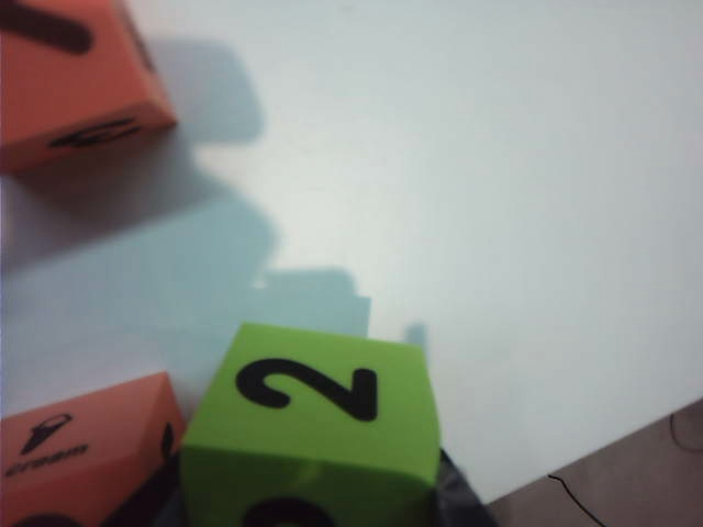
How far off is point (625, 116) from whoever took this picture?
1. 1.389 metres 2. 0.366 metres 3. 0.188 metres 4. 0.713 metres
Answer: 3
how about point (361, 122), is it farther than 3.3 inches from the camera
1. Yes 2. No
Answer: 1
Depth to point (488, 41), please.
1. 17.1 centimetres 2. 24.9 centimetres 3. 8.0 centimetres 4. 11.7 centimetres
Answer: 1
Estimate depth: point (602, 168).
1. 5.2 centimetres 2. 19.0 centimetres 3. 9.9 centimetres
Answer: 2
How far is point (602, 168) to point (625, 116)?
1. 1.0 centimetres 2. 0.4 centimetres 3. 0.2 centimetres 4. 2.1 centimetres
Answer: 4
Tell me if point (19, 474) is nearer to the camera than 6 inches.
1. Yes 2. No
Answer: 1
